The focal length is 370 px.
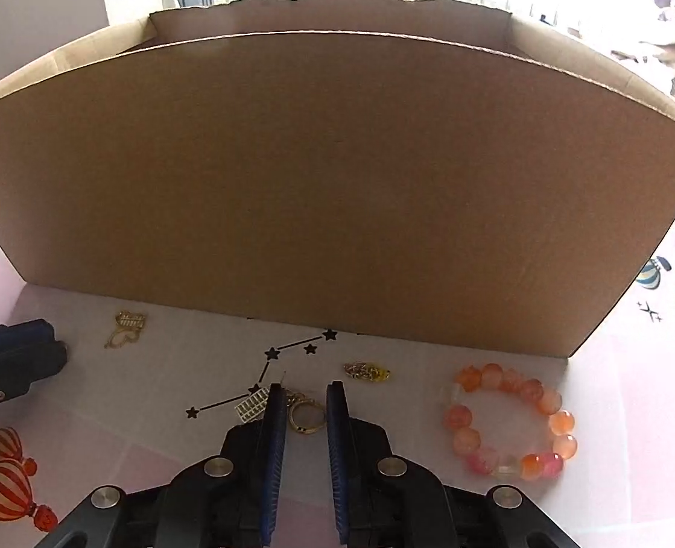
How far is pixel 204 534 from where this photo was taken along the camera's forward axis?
0.05 m

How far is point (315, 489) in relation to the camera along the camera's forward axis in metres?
0.14

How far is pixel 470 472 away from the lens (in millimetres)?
141

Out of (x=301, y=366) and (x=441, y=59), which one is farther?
(x=301, y=366)

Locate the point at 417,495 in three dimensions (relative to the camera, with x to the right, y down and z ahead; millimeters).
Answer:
(18, 46, 67)

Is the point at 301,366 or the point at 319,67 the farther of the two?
the point at 301,366

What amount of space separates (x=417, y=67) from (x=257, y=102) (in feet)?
0.16

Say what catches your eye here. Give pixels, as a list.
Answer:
- orange beaded bracelet (511, 422)
- pink tabletop (631, 453)
- large brown cardboard box (324, 181)
- gold ring charm (304, 421)

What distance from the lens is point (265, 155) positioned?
121 millimetres

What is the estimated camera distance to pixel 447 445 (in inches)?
5.97

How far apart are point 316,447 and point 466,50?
157 millimetres

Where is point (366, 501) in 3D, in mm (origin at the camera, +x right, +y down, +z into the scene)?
(7, 49, 70)

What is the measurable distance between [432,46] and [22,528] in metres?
0.27

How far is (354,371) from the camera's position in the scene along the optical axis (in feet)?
0.58

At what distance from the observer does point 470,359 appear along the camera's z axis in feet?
0.59

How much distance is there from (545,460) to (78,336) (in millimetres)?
271

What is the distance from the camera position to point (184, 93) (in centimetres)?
10.3

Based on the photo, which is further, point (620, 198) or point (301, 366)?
point (301, 366)
